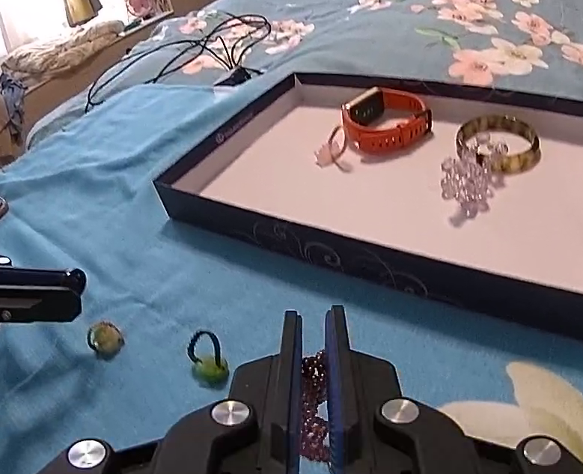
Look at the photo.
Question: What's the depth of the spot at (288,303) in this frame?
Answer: 248 millimeters

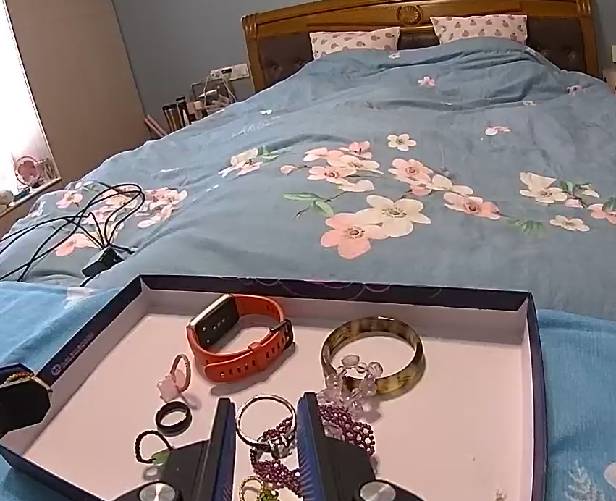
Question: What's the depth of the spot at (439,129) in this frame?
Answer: 972 millimeters

